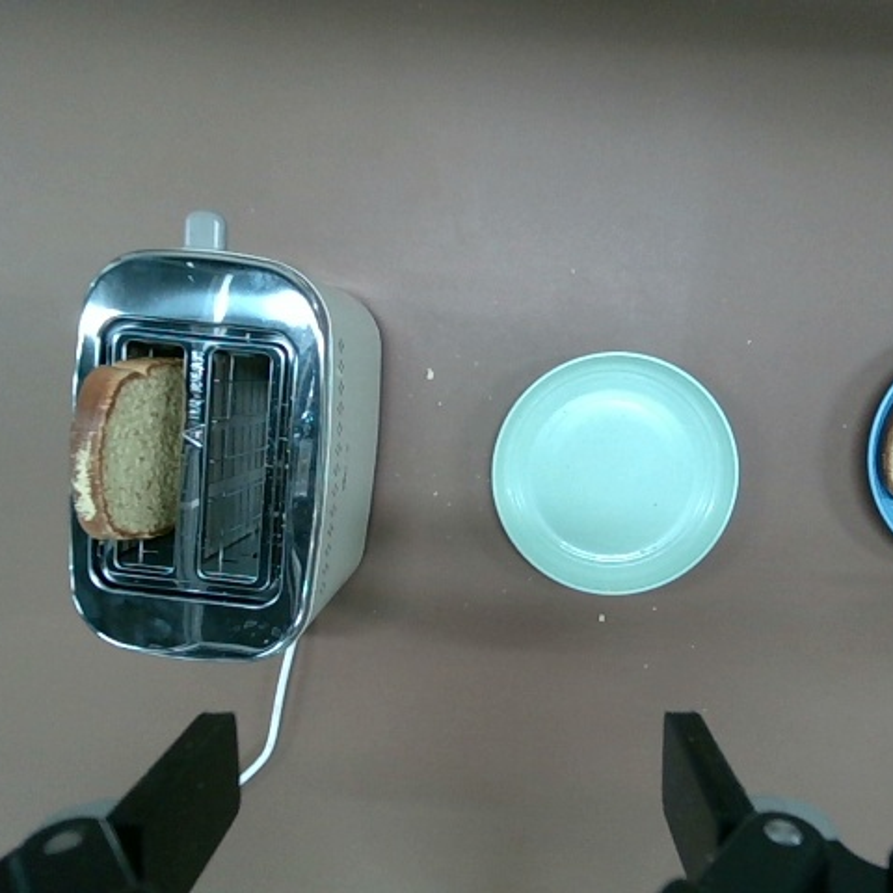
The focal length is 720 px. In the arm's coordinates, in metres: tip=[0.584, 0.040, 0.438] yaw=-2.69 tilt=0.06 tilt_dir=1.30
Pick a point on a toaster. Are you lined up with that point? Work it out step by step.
Toaster: at (335, 430)
Spot straight below the gripper: (508, 460)
Offset right in the picture ≈ -0.102 m
Offset up in the picture ≈ 0.041 m
Picture right, in the arm's axes = (cos(yaw), sin(yaw)) = (cos(-2.69), sin(-2.69)) = (-0.900, -0.436)
Picture up, in the arm's axes = (-sin(yaw), cos(yaw)) = (0.436, -0.900)
Move = offset right × picture right + offset up × picture up = -0.102 × (-0.900, -0.436) + 0.041 × (0.436, -0.900) = (0.110, 0.008) m
New position = tip + move = (0.584, 0.040) + (0.110, 0.008) = (0.694, 0.048) m
Length of the move = √(0.110² + 0.008²) = 0.110 m
Lined up (within 0.02 m)? 0.110 ≥ 0.02, so no
